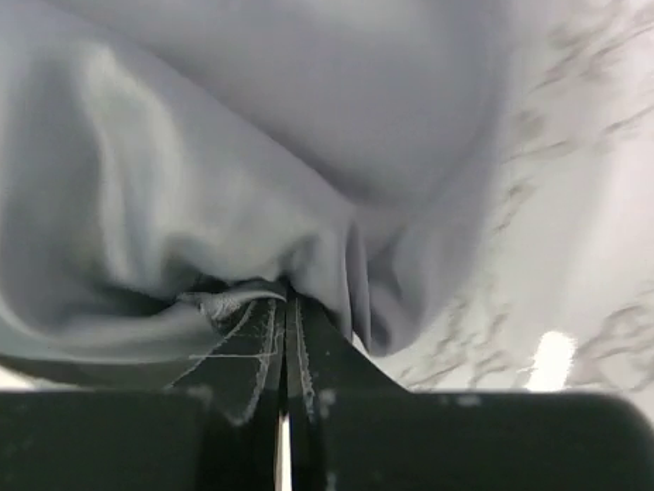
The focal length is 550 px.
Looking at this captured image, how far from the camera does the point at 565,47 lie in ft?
0.805

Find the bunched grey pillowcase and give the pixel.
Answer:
(199,86)

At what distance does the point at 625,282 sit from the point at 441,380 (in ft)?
0.284

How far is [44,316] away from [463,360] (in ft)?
0.568

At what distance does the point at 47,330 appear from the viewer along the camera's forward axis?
156mm

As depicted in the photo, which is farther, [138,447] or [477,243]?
[477,243]

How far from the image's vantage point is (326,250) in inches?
5.57

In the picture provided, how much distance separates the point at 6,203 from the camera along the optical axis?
6.02 inches

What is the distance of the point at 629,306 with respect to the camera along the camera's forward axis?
234 mm

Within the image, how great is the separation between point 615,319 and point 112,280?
7.81 inches

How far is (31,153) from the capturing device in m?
0.155

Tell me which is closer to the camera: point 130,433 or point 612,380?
point 130,433

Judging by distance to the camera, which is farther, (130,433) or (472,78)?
(472,78)

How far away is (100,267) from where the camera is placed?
6.42 inches

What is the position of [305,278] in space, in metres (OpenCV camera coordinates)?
(-0.006, 0.008, 0.142)

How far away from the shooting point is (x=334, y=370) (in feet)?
0.284

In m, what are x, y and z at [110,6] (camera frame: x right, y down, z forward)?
(-0.088, -0.097, 0.214)

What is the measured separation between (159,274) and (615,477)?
0.459ft
